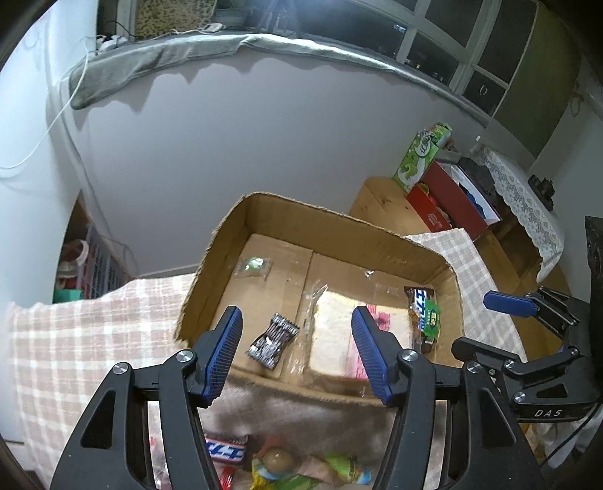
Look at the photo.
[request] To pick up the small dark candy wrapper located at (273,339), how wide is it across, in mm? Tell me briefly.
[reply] Probably around 24 mm.
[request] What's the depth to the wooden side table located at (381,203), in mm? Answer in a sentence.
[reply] That's 781 mm.
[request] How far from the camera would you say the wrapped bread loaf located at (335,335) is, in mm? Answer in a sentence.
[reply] I'd say 190 mm.
